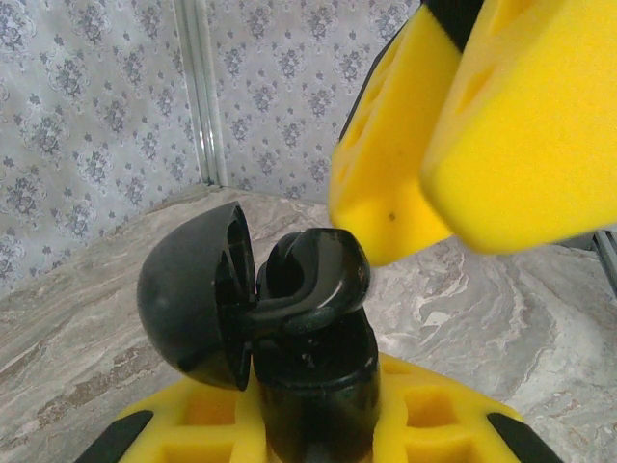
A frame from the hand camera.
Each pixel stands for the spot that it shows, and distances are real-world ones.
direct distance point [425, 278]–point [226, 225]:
459 millimeters
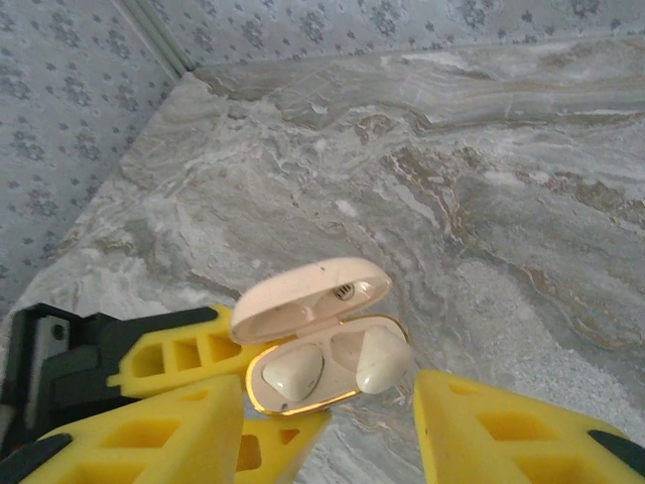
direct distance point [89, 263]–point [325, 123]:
372 millimeters
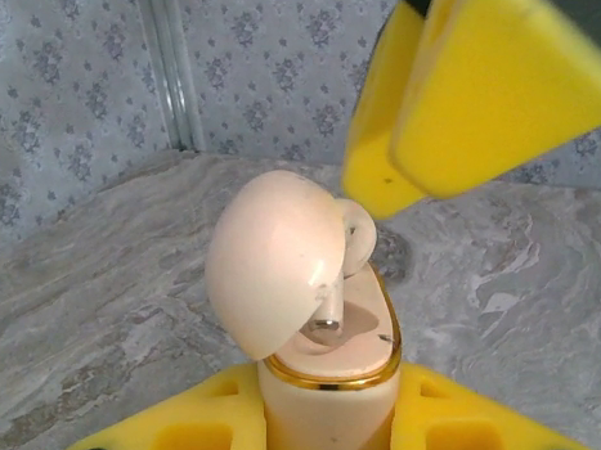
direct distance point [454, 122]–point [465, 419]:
48 millimeters
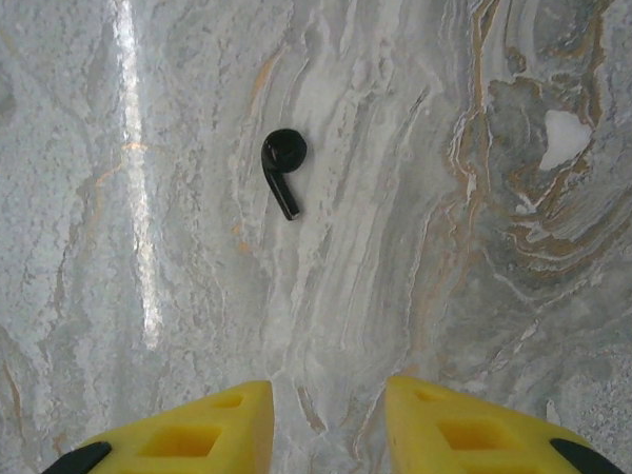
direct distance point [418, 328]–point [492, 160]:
72 millimeters
